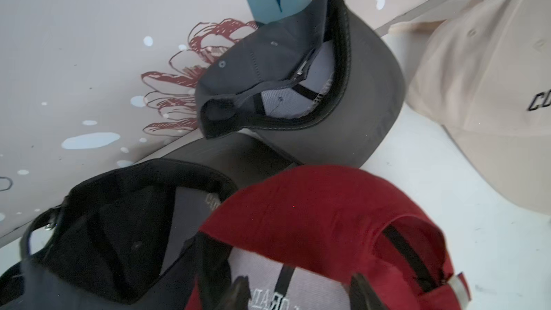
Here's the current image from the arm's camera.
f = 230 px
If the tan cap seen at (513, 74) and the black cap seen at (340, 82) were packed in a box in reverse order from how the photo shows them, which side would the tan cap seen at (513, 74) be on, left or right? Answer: Left
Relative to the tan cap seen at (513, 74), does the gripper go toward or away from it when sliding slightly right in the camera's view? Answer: Toward
